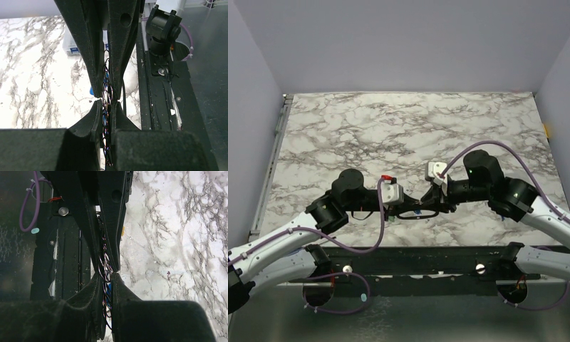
Check: the point at (x=176, y=69) nearer than 700 mm to camera?
A. Yes B. No
A
Does the point at (x=179, y=21) lie beyond 600 mm of the camera?
A. Yes B. No
B
How much depth separates the point at (x=11, y=149) from the point at (x=130, y=16)?
A. 118 mm B. 216 mm C. 65 mm
C
If I'm looking through this camera, how far away is the point at (x=43, y=22)?
A. 365 mm B. 634 mm C. 210 mm
B
How far does the point at (x=75, y=92) sit from the point at (x=43, y=22)?
A. 613 mm B. 435 mm
B
depth from camera for the point at (x=75, y=92)
A. 421 mm B. 229 mm C. 774 mm
A
Depth estimate for the point at (x=209, y=50), please.
A. 467 mm B. 953 mm
A
